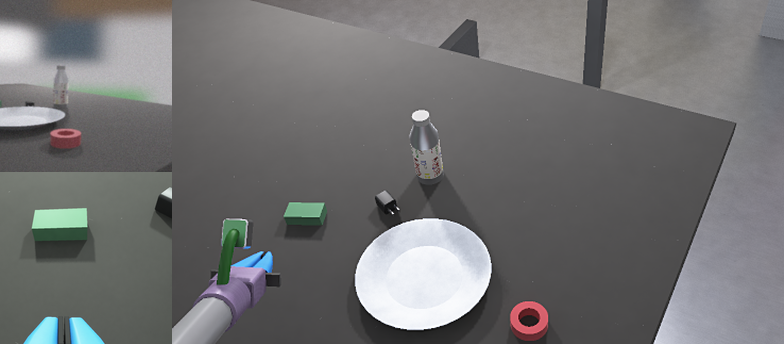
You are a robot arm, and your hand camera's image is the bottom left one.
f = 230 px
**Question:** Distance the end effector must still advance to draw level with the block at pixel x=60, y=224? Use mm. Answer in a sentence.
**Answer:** For the fingertips to be even with the block at pixel x=60, y=224, the arm must advance 186 millimetres.

